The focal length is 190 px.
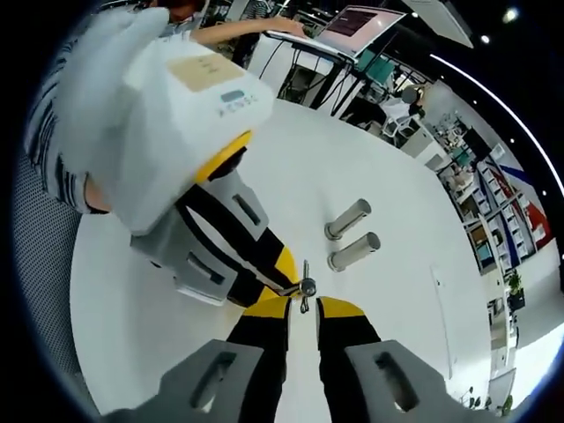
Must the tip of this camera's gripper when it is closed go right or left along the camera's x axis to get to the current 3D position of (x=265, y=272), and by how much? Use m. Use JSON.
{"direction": "left", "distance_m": 0.025}

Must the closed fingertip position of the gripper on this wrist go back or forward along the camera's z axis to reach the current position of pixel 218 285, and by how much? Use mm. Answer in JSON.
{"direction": "back", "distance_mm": 29}

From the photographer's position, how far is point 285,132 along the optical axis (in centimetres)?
31.4

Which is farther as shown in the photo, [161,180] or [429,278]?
[429,278]

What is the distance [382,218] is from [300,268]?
0.642ft

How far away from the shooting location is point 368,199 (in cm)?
31.4

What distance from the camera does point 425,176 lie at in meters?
0.607

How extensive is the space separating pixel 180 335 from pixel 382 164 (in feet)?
1.669

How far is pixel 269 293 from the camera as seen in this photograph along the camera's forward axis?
12.2cm

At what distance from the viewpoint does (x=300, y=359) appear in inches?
5.45

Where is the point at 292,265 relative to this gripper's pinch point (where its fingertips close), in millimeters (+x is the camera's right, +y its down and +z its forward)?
(-5, -22, 19)

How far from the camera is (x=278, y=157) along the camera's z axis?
27.0 centimetres

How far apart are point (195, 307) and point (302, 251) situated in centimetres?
12.7

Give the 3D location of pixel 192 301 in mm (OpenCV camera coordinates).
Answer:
(-86, 74, 130)

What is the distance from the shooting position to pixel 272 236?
138 mm

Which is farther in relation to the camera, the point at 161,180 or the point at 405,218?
the point at 405,218

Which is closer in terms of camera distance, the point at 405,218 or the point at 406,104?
the point at 405,218

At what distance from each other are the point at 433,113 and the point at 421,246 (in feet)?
18.480

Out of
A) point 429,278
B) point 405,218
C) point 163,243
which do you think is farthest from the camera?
point 405,218

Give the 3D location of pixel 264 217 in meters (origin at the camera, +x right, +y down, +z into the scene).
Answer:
(-0.021, 0.001, 0.134)

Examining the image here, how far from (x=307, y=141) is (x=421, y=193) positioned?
409 mm

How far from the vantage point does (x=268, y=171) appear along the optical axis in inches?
9.64

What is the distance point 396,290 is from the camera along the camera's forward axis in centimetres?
23.2

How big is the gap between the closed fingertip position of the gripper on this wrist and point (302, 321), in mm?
56

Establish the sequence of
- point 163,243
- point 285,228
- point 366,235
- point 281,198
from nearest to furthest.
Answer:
1. point 163,243
2. point 366,235
3. point 285,228
4. point 281,198

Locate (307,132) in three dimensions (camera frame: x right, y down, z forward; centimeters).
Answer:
(2.9, -16.6, 34.8)

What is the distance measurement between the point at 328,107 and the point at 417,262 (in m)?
1.838
